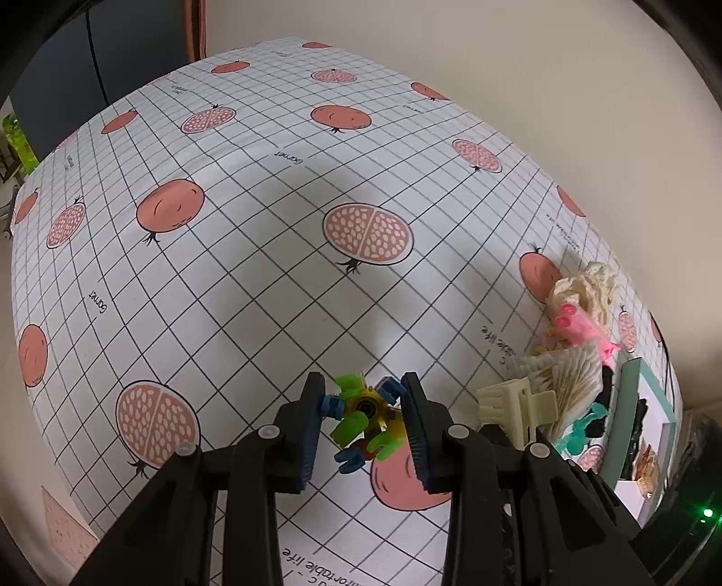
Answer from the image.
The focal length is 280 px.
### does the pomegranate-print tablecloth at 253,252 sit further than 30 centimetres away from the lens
no

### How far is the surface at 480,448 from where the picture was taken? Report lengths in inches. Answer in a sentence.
From where the picture was taken, the surface at 480,448 is about 2.7 inches away.

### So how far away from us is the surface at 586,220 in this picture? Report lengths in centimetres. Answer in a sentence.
The surface at 586,220 sits 30.5 centimetres from the camera.

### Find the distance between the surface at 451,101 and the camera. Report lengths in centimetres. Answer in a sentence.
The distance between the lens and the surface at 451,101 is 34.4 centimetres.

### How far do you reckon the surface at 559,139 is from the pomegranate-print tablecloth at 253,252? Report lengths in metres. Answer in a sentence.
The distance of the surface at 559,139 from the pomegranate-print tablecloth at 253,252 is about 0.470 metres.

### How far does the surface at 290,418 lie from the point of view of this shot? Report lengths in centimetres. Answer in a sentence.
The surface at 290,418 lies at roughly 8.5 centimetres from the camera.

